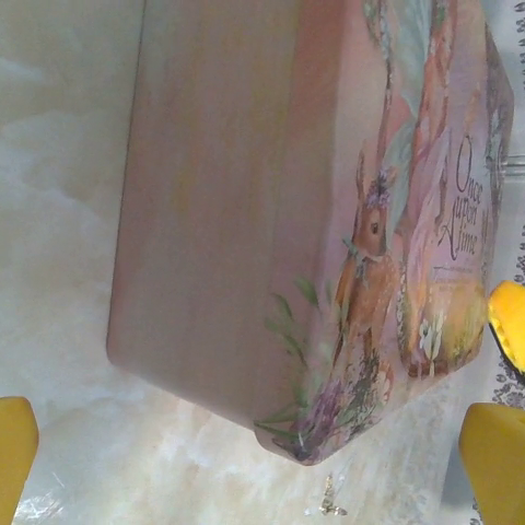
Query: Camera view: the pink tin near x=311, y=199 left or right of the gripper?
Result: Right.
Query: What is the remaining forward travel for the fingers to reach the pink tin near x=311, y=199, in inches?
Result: 1.1in.
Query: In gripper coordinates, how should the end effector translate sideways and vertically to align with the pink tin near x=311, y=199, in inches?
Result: 0.6in right, 1.6in up.
